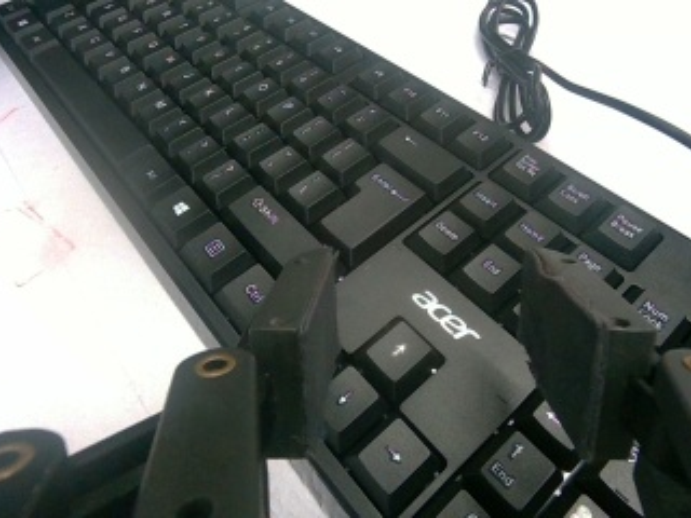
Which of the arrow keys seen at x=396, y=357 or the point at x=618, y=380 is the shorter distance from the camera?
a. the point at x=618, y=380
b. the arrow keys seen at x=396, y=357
a. the point at x=618, y=380

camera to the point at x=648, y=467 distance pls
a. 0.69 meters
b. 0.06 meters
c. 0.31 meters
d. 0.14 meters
b. 0.06 meters

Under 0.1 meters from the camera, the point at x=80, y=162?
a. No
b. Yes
a. No

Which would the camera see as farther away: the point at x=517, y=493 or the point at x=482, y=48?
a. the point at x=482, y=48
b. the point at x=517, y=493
a. the point at x=482, y=48

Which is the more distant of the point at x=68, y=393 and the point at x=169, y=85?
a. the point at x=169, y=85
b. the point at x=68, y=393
a. the point at x=169, y=85

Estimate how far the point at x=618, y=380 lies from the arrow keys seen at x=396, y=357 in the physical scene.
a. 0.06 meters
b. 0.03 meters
a. 0.06 meters

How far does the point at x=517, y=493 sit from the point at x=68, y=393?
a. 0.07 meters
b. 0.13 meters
b. 0.13 meters

